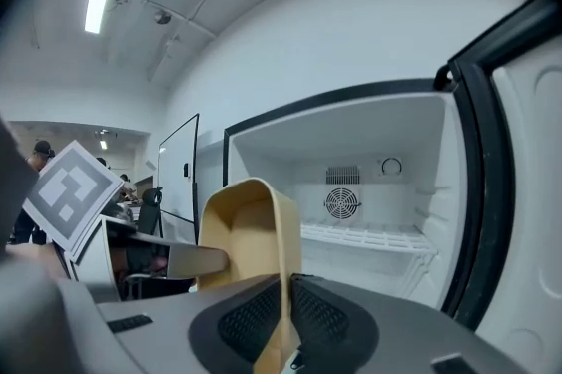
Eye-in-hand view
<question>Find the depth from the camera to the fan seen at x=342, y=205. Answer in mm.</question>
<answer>374 mm</answer>
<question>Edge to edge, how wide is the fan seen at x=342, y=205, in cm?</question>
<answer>8.3 cm</answer>
